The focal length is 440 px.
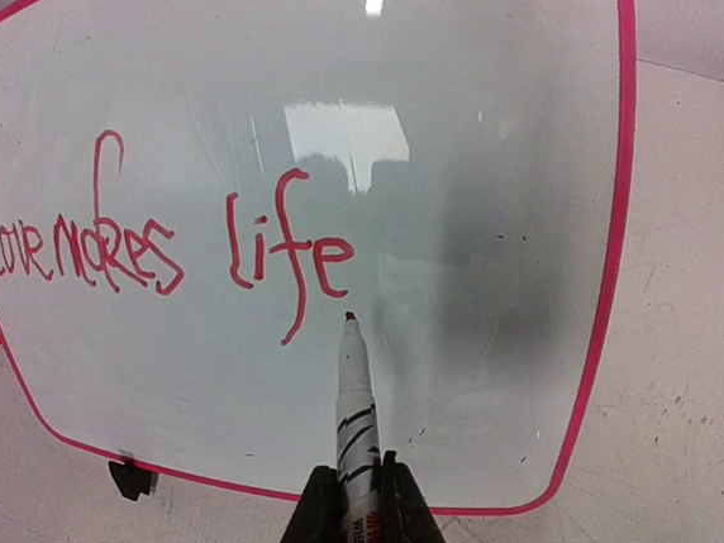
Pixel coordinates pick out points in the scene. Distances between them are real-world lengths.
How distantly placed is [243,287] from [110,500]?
0.23 meters

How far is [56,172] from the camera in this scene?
6.56 inches

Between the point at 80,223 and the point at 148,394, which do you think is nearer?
the point at 80,223

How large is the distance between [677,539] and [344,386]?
26.3 centimetres

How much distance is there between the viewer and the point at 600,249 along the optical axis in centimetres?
14.1

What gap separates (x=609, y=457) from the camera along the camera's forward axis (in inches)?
8.99

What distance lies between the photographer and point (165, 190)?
6.36 inches

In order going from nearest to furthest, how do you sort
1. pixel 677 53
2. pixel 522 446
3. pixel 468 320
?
1. pixel 468 320
2. pixel 522 446
3. pixel 677 53

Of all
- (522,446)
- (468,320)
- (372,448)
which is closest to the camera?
(372,448)

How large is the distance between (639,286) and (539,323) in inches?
7.35

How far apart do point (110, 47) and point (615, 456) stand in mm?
345

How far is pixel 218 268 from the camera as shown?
0.17 meters

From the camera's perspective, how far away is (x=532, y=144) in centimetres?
13.2

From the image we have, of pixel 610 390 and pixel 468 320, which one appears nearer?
pixel 468 320

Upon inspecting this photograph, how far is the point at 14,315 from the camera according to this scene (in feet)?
0.70

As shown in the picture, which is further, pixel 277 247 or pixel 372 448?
pixel 277 247

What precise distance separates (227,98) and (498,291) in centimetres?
12.1

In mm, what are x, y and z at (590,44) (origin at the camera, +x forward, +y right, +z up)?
(114, 74, 73)

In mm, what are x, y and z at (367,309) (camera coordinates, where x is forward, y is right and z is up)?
(168, 2, -15)

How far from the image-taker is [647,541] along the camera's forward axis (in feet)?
0.64

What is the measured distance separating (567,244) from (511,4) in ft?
0.28

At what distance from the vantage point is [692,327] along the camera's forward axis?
25.7 cm

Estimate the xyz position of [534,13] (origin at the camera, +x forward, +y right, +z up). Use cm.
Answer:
(11.4, 5.5, 8.2)
